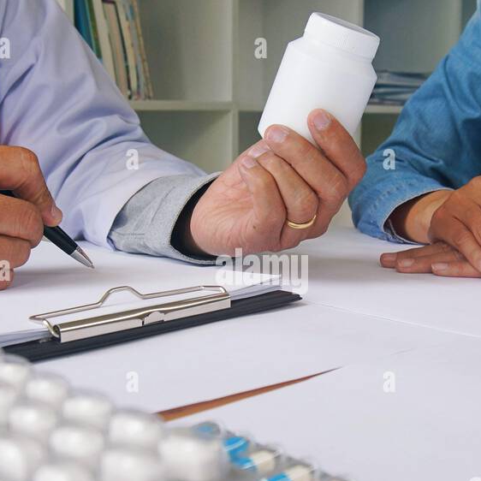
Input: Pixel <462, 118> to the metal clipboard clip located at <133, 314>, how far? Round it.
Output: About 52 centimeters
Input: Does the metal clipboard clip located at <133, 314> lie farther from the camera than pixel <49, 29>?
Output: No
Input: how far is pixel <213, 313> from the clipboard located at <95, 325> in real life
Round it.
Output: About 7 centimeters
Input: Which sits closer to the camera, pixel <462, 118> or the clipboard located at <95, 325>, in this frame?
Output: The clipboard located at <95, 325>
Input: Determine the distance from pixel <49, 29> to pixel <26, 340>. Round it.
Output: About 49 centimeters
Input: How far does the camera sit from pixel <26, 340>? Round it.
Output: About 60 centimeters
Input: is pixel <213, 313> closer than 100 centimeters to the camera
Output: Yes
